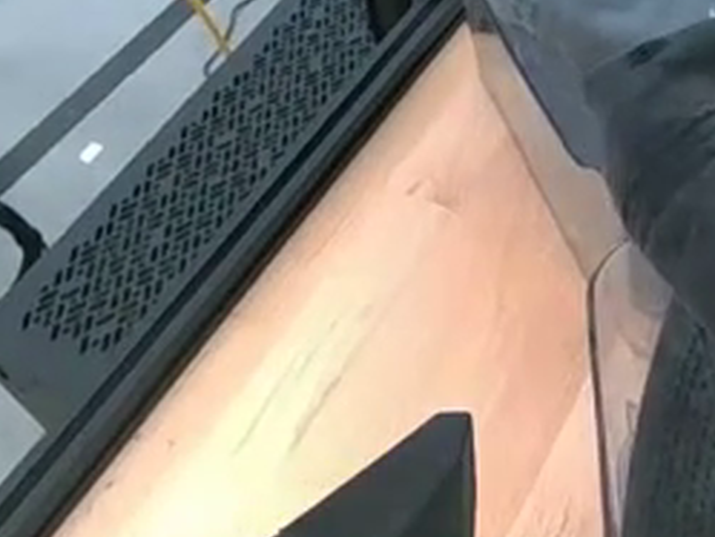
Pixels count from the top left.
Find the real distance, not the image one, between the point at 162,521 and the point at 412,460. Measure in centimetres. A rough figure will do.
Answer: Roughly 31 centimetres.
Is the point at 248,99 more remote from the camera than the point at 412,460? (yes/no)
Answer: yes
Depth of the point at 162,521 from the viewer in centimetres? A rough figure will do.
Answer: Roughly 38 centimetres.
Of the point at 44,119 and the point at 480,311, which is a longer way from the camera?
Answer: That would be the point at 44,119.
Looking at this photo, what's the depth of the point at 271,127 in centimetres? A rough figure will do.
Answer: I'd estimate 93 centimetres.
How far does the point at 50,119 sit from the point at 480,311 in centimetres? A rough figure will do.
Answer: Just about 169 centimetres.
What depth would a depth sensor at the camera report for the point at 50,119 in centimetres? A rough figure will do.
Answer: Its depth is about 194 centimetres.
